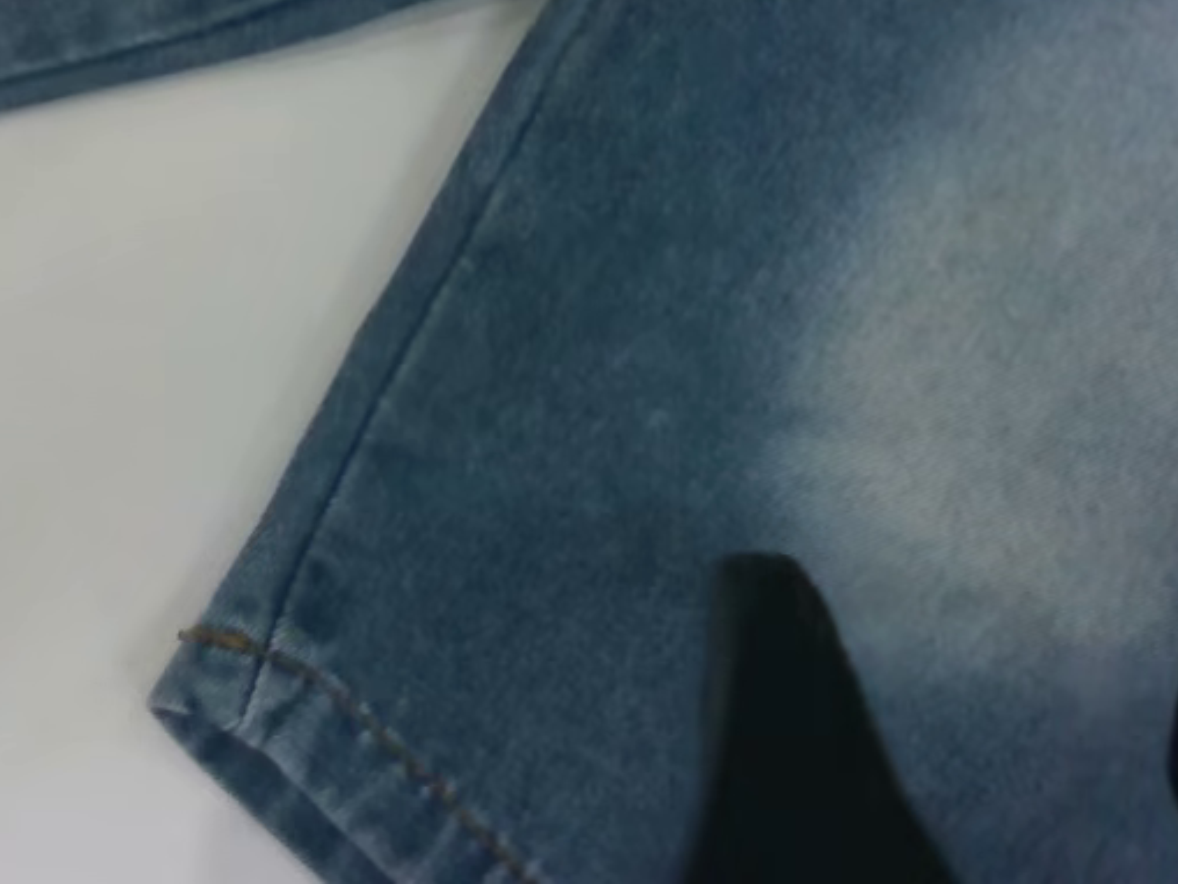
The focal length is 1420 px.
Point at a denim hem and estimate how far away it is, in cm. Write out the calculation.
Position in the image: (314, 766)
Edges: (286, 842), (389, 729)
Size in pixels = sqrt((389 - 286)^2 + (842 - 729)^2) = 153 px
True size: about 2.7 cm
Depth = focal length * true size / size in pixels = 1420 * 2.7 / 153 = 25.1 cm
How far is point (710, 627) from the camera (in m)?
0.264
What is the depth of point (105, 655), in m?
0.264
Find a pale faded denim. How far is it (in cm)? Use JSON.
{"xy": [803, 258], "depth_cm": 27.1}
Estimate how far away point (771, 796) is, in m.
0.085
